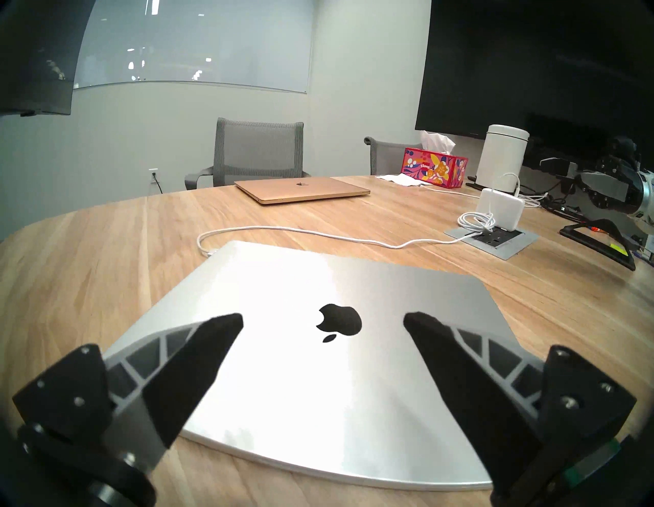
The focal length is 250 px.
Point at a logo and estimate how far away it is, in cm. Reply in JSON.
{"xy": [338, 321], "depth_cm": 20.1}
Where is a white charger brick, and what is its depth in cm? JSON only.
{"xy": [498, 212], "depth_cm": 50.9}
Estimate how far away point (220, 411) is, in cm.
12.8
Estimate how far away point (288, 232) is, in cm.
39.9
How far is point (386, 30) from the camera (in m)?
1.432
